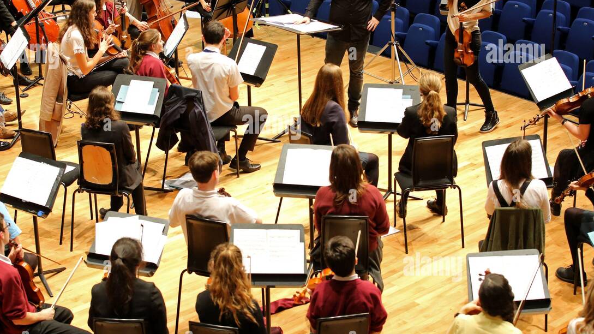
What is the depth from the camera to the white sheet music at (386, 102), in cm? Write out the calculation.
Edges: (365, 104), (412, 104)
Actual span across the view: about 34.3 cm
Span in pixels = 412 - 365 = 47 px
Focal length: about 850 px
Distance from the camera = focal length * actual span / span in pixels = 850 * 34.3 / 47 = 620.3 cm
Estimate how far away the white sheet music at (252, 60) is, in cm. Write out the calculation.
Edges: (257, 44), (243, 73)
Actual span across the view: about 27.3 cm
Span in pixels = sqrt((257 - 243)^2 + (73 - 44)^2) = 32 px
Distance from the camera = focal length * actual span / span in pixels = 850 * 27.3 / 32 = 725.2 cm
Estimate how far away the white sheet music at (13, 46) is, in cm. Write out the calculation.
Edges: (25, 34), (3, 65)
Actual span across the view: about 31.2 cm
Span in pixels = sqrt((25 - 3)^2 + (65 - 34)^2) = 38 px
Distance from the camera = focal length * actual span / span in pixels = 850 * 31.2 / 38 = 697.9 cm
